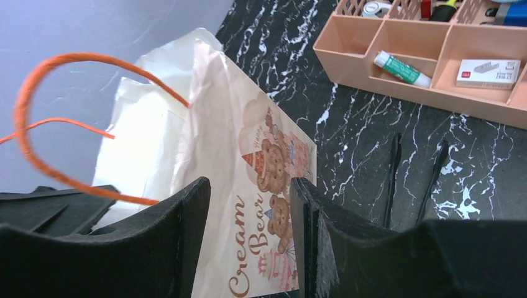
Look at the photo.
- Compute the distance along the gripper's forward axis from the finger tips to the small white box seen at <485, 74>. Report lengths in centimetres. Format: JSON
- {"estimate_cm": 18.5}
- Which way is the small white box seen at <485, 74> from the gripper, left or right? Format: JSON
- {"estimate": "right"}
